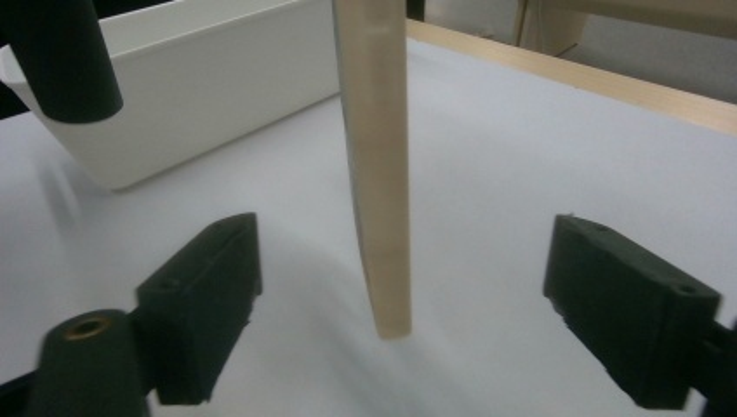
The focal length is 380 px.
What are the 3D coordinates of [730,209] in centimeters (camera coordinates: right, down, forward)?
(22.3, 0.1, 23.0)

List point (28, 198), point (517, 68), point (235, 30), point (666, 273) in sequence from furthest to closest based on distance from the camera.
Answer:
1. point (517, 68)
2. point (28, 198)
3. point (235, 30)
4. point (666, 273)

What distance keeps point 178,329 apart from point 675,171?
1.042 ft

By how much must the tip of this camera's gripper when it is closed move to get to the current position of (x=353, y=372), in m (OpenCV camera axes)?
(-0.016, 0.072, 0.067)

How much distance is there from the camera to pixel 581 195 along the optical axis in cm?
25.0

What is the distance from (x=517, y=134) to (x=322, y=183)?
0.531ft

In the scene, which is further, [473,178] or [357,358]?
[473,178]

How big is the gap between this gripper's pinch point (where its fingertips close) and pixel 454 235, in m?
0.131

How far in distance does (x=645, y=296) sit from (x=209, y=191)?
0.278 m

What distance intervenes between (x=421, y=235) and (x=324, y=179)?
0.296 ft

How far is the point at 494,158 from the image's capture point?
28.6 centimetres

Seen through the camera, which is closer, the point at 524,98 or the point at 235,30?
the point at 235,30

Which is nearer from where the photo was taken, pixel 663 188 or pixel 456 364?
pixel 456 364

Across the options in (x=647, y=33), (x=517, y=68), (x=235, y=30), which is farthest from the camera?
(x=647, y=33)

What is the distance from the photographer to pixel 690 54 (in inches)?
72.14

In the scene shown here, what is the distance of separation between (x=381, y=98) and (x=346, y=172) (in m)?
0.214

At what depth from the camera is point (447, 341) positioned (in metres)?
0.186

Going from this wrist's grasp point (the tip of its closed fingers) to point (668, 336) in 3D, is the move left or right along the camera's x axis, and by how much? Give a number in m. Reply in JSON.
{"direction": "right", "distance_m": 0.042}

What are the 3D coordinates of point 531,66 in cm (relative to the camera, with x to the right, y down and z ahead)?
(18.6, -16.1, 43.0)

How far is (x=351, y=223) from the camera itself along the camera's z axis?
250mm

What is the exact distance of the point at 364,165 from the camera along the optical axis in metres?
0.084

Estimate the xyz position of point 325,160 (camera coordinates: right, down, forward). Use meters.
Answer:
(-0.034, -0.038, 0.301)

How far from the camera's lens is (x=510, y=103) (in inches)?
13.43

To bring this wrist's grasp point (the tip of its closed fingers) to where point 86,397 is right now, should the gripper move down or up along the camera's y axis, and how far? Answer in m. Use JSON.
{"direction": "down", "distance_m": 0.017}

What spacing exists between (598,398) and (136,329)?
0.181 m

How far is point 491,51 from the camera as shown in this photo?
1.534 feet

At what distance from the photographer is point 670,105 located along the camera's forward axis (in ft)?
1.156
